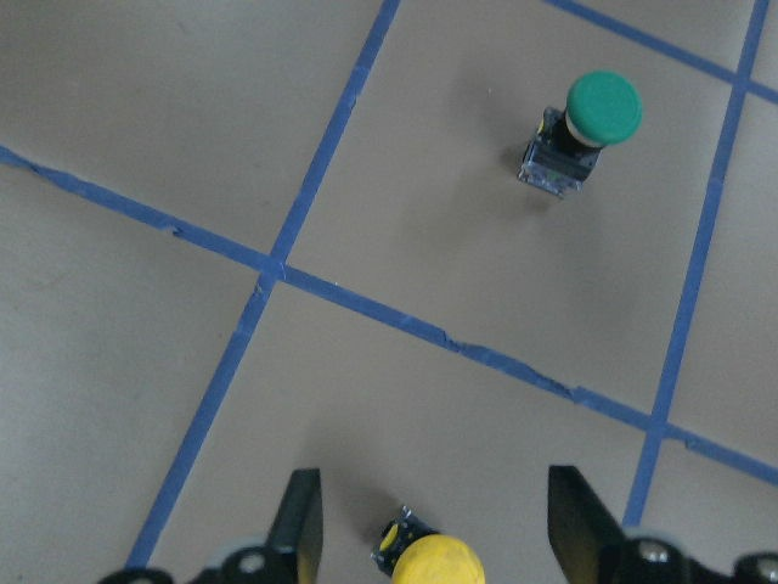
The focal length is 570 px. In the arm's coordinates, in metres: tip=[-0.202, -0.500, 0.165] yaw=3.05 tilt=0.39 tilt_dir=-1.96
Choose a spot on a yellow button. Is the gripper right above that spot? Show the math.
Yellow button: pixel (439, 559)
Where the gripper would land: (383, 472)
Offset right in the image ≈ 0.018 m
Offset up in the image ≈ -0.033 m
Image right, in the arm's axes = (cos(yaw), sin(yaw)) = (cos(3.05), sin(3.05)) = (-0.996, 0.091)
Image up, in the arm's axes = (-sin(yaw), cos(yaw)) = (-0.091, -0.996)
Move = offset right · image right + offset up · image up = 0.018 · (-0.996, 0.091) + (-0.033) · (-0.091, -0.996) = (-0.015, 0.035) m
Goal = tip + move = (-0.202, -0.500) + (-0.015, 0.035) = (-0.217, -0.465) m
Distance to move = √((-0.015)² + 0.035²) = 0.038 m
Lined up (within 0.02 m)? 0.038 ≥ 0.02, so no
